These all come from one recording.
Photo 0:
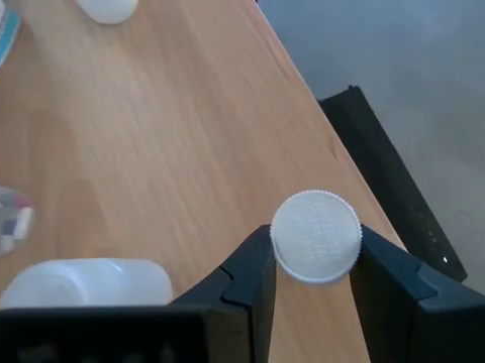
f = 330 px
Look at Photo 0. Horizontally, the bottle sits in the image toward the left.
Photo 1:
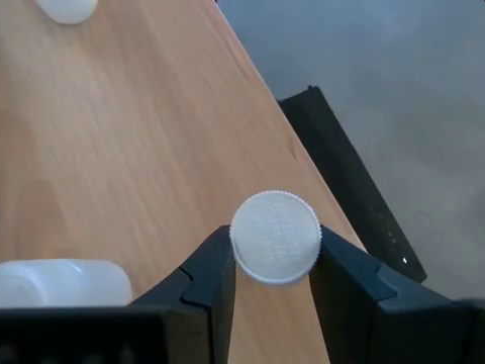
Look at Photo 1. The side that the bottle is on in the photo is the left.
